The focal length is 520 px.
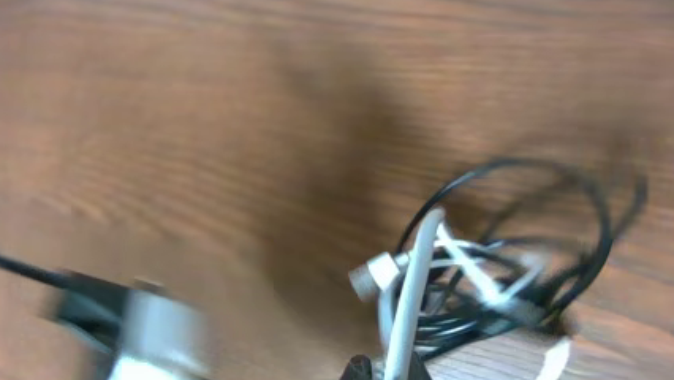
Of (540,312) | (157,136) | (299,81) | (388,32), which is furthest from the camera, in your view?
(157,136)

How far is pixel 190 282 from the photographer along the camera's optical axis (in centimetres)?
43.9

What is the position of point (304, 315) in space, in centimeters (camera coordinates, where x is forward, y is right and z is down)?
(37.7, -2.3, 9.3)

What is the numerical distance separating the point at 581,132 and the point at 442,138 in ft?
0.29

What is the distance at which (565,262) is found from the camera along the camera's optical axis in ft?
0.96

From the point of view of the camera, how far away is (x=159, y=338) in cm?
21.4

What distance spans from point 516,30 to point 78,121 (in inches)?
17.45

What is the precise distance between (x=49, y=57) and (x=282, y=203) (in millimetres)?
371

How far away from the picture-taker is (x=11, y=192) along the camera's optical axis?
23.38 inches

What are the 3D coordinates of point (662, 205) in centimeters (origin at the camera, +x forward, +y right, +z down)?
(27.2, 18.1, 0.8)

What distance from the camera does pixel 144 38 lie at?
0.52 metres

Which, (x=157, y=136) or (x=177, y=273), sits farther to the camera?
(x=157, y=136)

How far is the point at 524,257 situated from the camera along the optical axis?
305 millimetres

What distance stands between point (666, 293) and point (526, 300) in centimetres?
7.5

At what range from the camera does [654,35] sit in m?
0.29

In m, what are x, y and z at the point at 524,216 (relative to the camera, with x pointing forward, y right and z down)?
(0.309, 0.116, 0.016)

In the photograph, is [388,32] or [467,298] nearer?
[467,298]

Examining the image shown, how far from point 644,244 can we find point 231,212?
0.30 m

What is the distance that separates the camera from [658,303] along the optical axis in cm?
26.5

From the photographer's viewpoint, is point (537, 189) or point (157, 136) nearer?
point (537, 189)

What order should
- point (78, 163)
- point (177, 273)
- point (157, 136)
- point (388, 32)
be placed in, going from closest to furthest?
point (388, 32) → point (177, 273) → point (157, 136) → point (78, 163)

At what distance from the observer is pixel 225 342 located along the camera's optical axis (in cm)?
41.0

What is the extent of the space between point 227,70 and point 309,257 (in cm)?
18.5
